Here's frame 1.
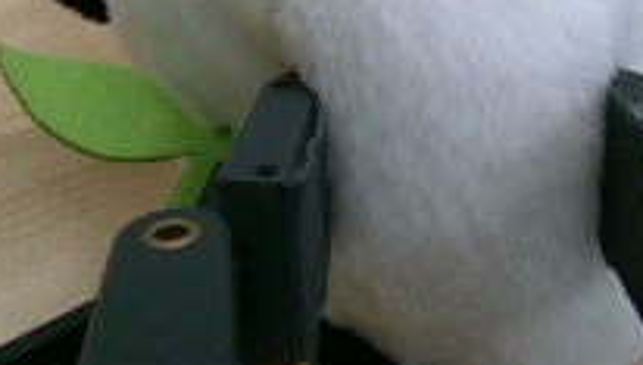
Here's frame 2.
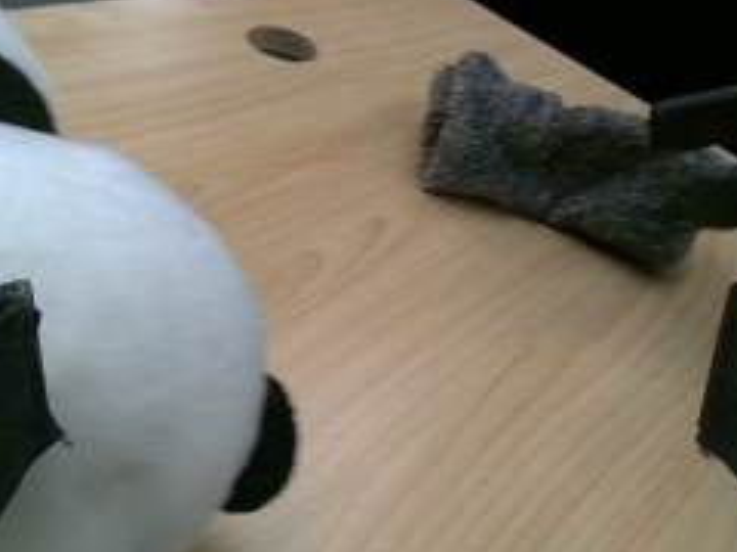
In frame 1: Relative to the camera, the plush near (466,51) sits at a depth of 8.5 cm.
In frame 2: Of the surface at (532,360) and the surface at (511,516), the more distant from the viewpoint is the surface at (532,360).
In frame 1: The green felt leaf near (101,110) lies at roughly 11.8 cm from the camera.
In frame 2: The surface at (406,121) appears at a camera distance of 42.2 cm.
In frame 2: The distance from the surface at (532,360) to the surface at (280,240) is 12.4 cm.
